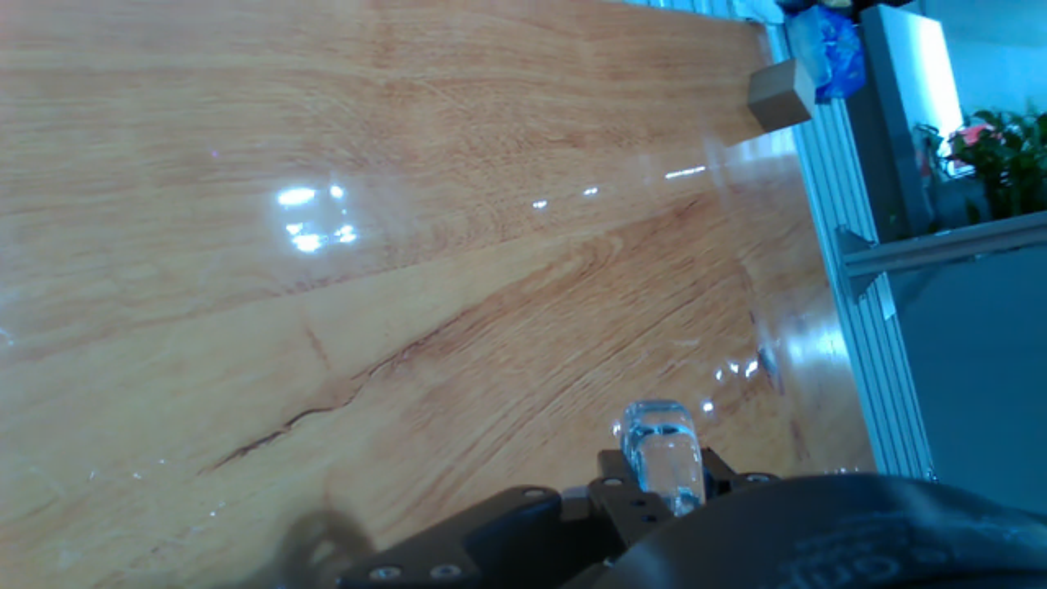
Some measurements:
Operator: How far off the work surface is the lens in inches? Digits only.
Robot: 11.7
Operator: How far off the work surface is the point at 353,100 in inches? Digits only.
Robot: 0.0
